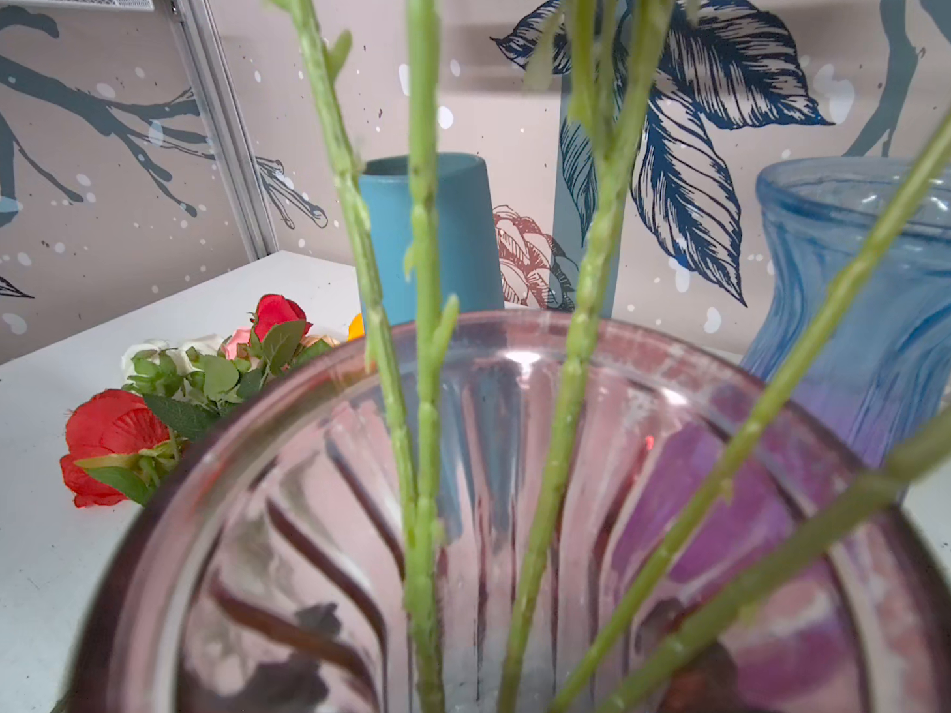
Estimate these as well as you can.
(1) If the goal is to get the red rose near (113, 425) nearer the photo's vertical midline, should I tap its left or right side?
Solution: Left
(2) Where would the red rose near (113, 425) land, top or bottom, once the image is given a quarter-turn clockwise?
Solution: Top
